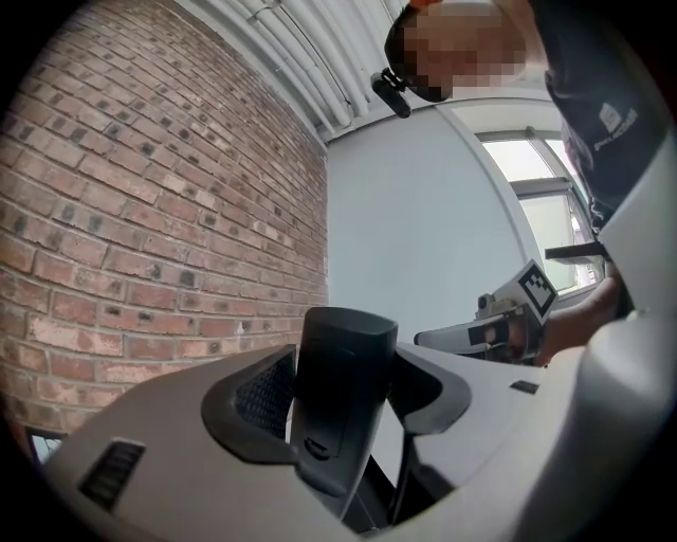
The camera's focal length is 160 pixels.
[INFO] distance camera to the spot at pixel (269, 170): 24 inches
[INFO] the spot at pixel (359, 190) depth from viewpoint: 40 inches
[INFO] lens-to-spot at pixel (350, 167) distance: 44 inches
[INFO] the spot at pixel (382, 215) z distance from camera: 35 inches
[INFO] the spot at pixel (376, 233) distance from viewpoint: 35 inches
[INFO] the spot at pixel (372, 209) to the spot at pixel (376, 233) dist: 7 inches
[INFO] the spot at pixel (382, 215) → the spot at pixel (269, 170) length: 25 inches
[INFO] spatial distance the spot at pixel (358, 297) to the spot at pixel (359, 190): 28 inches
